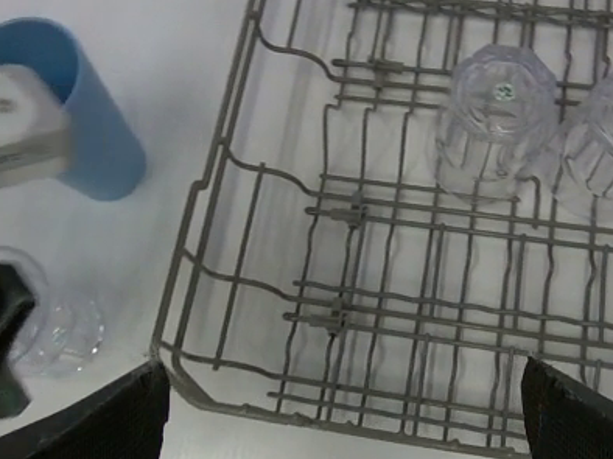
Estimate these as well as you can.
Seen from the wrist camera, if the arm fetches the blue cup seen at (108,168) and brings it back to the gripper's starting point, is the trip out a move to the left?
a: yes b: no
a: yes
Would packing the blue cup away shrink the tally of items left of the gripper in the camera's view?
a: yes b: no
a: yes
